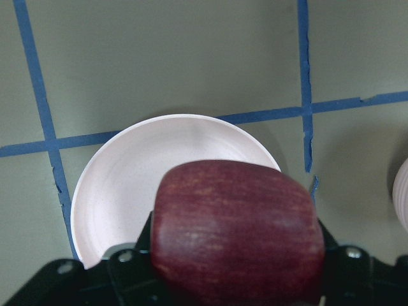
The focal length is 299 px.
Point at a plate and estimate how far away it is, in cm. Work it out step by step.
Pixel: (128, 185)
Edge pixels: (70, 217), (242, 129)
Size in pixels = √((242 - 70)² + (217 - 129)²) = 193 px
True size ≈ 16.8 cm
Distance = focal length × true size / size in pixels = 299 × 16.8 / 193 = 26.0 cm
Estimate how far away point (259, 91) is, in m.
0.28
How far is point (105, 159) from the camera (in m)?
0.26
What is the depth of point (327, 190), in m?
0.31
